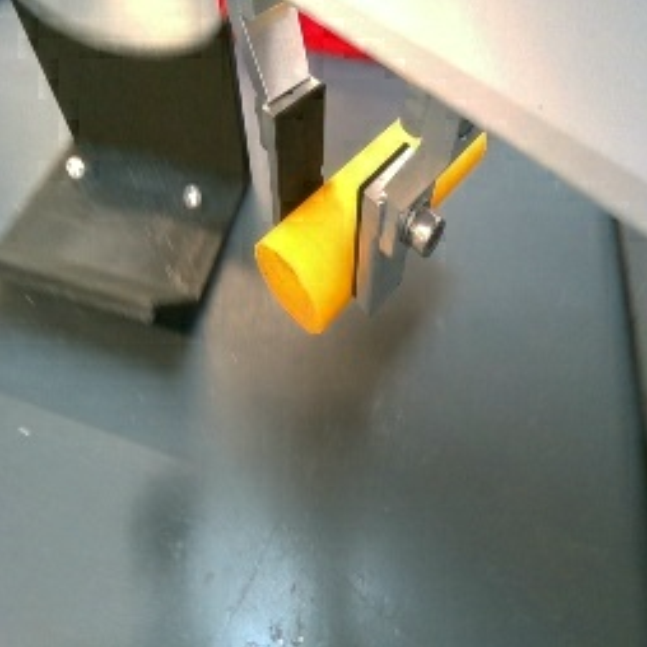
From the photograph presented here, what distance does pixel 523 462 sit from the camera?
0.550 ft

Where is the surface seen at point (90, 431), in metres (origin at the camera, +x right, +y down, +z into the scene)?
(-0.103, 0.036, 0.172)

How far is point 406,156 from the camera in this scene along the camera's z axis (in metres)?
0.115

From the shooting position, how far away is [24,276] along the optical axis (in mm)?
164

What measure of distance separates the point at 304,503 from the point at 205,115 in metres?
0.159

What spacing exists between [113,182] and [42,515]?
0.465 feet

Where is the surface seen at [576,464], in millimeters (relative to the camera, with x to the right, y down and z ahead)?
(106, 45, 167)

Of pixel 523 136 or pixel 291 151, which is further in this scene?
pixel 291 151

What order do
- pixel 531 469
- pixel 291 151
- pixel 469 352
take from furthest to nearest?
pixel 469 352 > pixel 531 469 > pixel 291 151

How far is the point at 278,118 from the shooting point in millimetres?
131

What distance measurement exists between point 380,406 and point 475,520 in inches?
2.00

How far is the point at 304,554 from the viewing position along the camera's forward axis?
15.2 cm

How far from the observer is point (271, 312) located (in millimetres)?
200

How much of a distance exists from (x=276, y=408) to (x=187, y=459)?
0.135ft

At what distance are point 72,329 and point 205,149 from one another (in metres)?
0.102

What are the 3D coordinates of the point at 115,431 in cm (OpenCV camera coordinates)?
(-9.2, 3.6, 17.3)

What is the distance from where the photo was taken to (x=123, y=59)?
0.204 metres

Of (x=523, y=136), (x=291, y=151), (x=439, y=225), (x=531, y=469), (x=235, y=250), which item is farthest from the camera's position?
(x=235, y=250)

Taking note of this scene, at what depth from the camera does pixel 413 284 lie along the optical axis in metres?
0.208

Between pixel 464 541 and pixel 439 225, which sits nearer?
pixel 439 225

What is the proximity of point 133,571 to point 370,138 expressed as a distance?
22.0 cm

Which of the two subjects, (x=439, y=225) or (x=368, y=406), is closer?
(x=439, y=225)

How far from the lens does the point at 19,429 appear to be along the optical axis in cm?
17.2
